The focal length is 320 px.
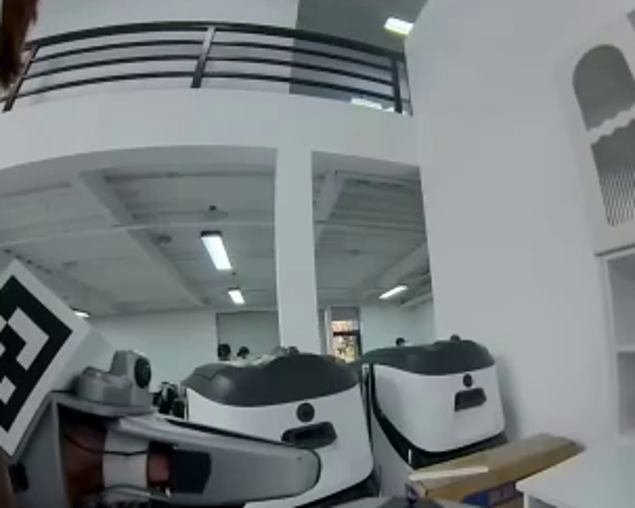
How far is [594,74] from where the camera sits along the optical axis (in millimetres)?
668

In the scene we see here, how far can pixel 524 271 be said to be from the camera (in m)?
1.17

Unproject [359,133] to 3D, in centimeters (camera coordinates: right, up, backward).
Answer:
(26.7, 86.5, -230.9)

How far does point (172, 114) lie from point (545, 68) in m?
2.12

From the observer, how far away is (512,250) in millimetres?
1266

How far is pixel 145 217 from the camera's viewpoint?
3.52 m

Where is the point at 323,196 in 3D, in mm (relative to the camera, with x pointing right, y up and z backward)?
(49, 529, -3049)

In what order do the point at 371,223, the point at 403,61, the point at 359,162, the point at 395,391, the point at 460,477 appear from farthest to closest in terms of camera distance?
the point at 371,223 → the point at 403,61 → the point at 359,162 → the point at 395,391 → the point at 460,477

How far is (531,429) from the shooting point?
0.99 m

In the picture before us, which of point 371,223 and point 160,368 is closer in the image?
point 371,223

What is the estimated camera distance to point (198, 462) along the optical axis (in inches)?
5.00

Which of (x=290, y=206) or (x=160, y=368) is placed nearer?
(x=290, y=206)

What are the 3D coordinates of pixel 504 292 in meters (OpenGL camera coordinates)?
(0.848, -0.149, -1.293)

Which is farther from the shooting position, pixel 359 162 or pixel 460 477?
pixel 359 162

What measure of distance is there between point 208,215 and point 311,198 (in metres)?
1.86

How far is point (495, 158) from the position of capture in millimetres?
1429

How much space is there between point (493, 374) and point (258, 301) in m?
4.39

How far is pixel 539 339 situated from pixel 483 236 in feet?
2.09

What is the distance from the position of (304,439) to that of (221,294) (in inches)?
180.44

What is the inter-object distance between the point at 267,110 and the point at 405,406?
2.06 metres

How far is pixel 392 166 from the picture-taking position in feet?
7.68

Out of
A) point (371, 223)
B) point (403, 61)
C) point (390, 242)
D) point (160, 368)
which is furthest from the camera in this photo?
point (160, 368)

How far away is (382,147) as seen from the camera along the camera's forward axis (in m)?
2.30
